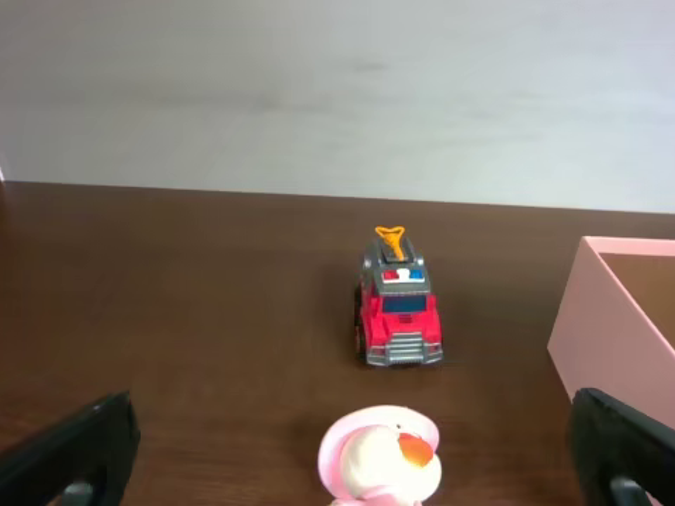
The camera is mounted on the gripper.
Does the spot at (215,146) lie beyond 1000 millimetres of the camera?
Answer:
No.
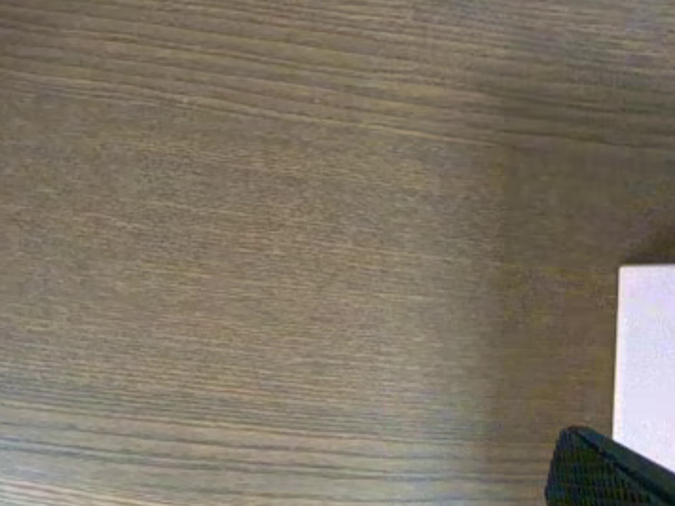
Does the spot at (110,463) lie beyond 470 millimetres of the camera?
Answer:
No.
